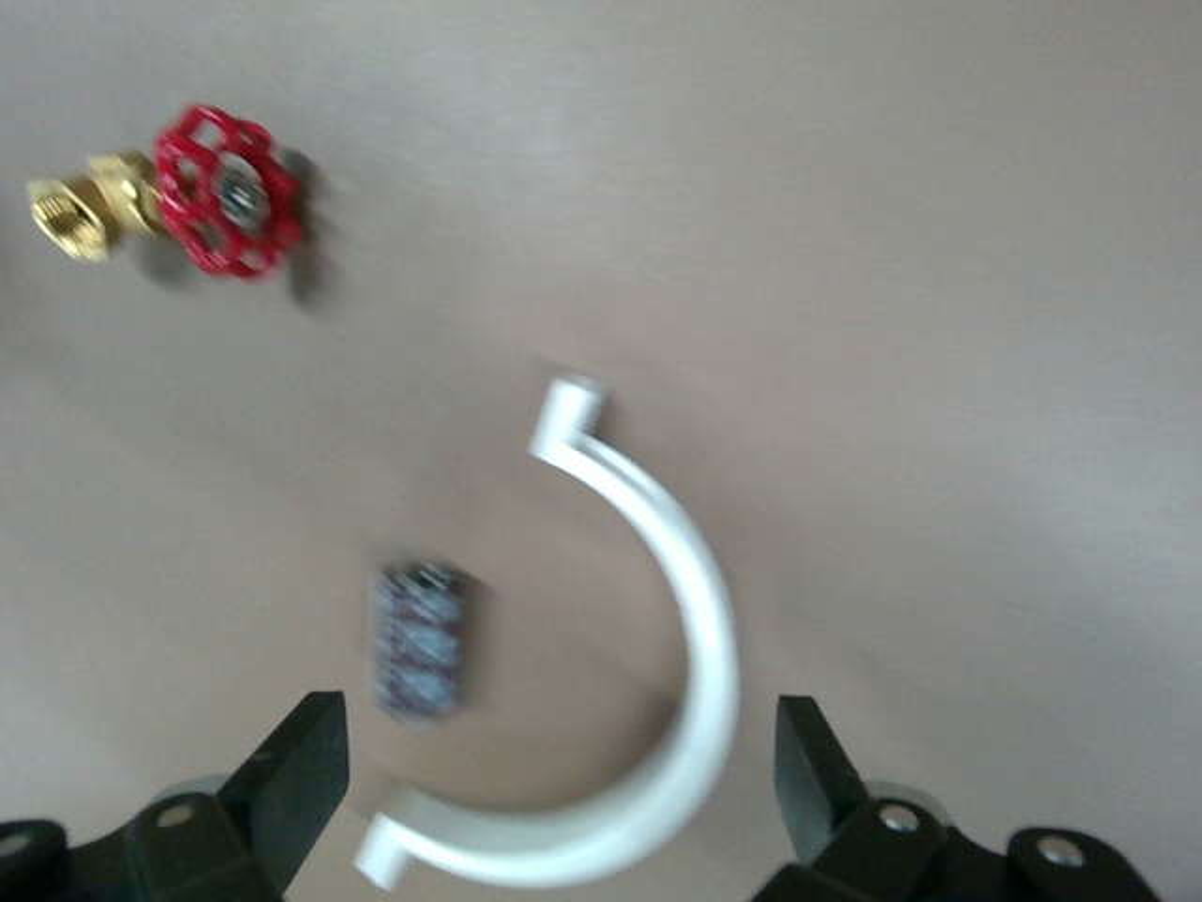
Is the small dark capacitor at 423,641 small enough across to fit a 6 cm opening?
yep
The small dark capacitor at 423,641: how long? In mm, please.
Maybe 54 mm.
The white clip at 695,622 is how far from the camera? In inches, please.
The camera is 9.0 in from the white clip at 695,622.
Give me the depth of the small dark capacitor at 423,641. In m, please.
Approximately 0.239 m.
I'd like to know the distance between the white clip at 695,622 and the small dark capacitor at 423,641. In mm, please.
It comes to 89 mm.
